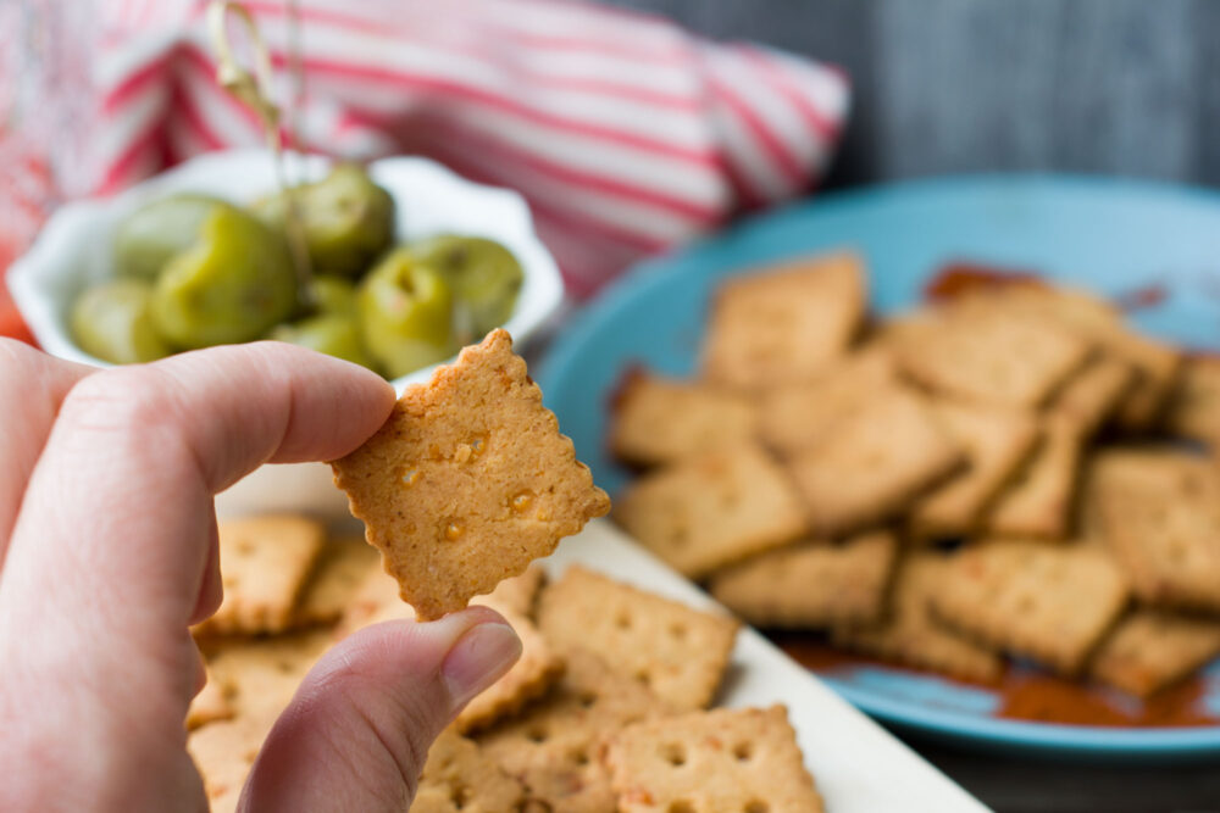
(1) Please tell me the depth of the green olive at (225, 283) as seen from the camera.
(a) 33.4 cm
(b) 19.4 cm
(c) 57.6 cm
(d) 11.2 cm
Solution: a
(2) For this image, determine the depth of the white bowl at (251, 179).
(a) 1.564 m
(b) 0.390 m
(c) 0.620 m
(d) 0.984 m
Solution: b
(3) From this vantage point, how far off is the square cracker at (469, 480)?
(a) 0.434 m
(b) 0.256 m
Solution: b
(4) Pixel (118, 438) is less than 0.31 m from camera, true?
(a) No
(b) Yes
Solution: b
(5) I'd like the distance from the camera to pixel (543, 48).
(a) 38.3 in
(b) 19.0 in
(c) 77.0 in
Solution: b
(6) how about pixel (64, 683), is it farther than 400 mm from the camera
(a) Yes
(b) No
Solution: b
